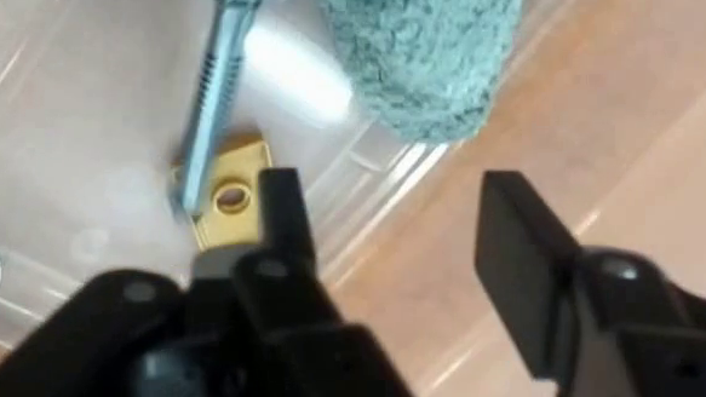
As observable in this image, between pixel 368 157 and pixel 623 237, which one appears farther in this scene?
pixel 368 157

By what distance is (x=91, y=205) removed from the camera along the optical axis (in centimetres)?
37.0

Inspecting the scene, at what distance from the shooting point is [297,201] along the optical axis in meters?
0.15

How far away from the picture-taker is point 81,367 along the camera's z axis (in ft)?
0.33

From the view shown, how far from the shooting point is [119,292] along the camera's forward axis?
0.380 feet

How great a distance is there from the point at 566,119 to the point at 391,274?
0.10 meters

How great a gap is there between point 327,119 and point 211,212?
6.2 cm

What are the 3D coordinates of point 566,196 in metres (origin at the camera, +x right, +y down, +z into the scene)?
(0.078, -0.001, 0.346)

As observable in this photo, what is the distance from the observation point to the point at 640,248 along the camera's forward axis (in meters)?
0.32

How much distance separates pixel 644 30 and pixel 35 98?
23.5 cm

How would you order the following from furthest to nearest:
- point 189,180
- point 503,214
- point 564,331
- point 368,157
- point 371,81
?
point 368,157 → point 189,180 → point 371,81 → point 503,214 → point 564,331

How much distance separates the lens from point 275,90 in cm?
35.8

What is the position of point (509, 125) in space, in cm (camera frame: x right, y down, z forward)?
(6.3, -3.0, 37.2)

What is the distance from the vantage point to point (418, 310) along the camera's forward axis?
371 mm

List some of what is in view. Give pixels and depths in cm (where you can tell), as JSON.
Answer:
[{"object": "grey-green cloth", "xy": [432, 34], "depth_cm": 29.4}, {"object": "gold-coloured block", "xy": [244, 162]}]

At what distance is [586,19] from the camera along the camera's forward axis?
14.18 inches

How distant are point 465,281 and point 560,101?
3.14 inches

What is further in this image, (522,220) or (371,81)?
(371,81)
